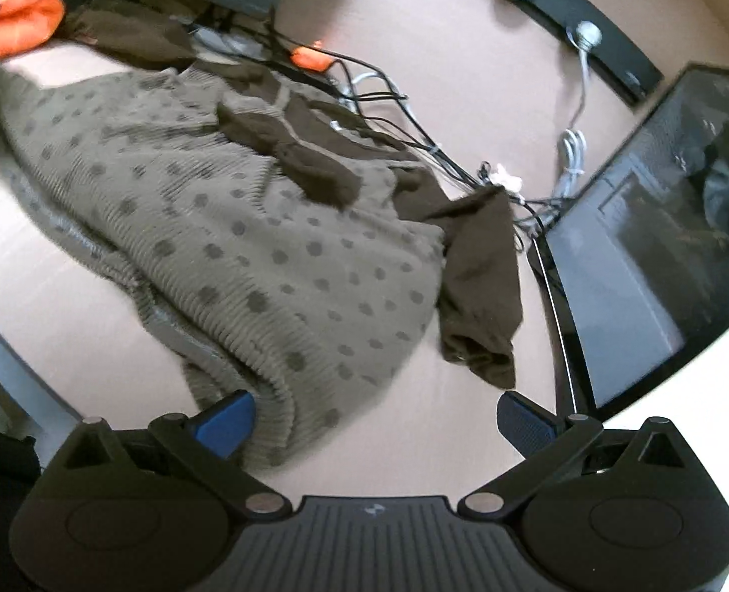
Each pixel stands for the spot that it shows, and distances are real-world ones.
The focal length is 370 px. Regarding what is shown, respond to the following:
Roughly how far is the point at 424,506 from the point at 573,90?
0.617 meters

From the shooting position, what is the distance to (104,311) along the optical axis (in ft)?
0.505

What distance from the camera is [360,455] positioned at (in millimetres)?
173

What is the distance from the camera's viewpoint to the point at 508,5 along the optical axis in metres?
0.403

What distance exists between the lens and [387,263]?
0.270 metres

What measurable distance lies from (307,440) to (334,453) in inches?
0.57

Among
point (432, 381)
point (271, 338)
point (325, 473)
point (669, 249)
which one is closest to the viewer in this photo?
point (325, 473)

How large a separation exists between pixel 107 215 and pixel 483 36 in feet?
1.779

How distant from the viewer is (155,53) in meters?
0.303

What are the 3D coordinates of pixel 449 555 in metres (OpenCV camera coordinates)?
(0.012, 0.038, 0.044)

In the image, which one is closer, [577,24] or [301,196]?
[301,196]

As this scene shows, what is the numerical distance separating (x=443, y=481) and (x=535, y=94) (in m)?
0.550

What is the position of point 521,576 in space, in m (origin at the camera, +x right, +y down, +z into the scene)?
(0.021, 0.039, 0.038)

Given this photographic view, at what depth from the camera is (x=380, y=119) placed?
0.550 metres

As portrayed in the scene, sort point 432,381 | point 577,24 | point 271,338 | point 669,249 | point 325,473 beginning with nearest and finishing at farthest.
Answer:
1. point 325,473
2. point 271,338
3. point 432,381
4. point 669,249
5. point 577,24

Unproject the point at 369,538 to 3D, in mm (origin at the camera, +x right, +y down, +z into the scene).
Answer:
(1, 37, 49)

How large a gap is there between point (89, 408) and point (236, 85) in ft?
1.177

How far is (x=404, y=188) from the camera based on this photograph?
1.250 feet

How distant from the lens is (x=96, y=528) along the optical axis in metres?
0.040

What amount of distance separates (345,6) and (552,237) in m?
0.480

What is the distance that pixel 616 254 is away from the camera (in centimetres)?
34.8

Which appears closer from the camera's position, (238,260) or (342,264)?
(238,260)

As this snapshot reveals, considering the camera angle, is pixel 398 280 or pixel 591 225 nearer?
pixel 398 280
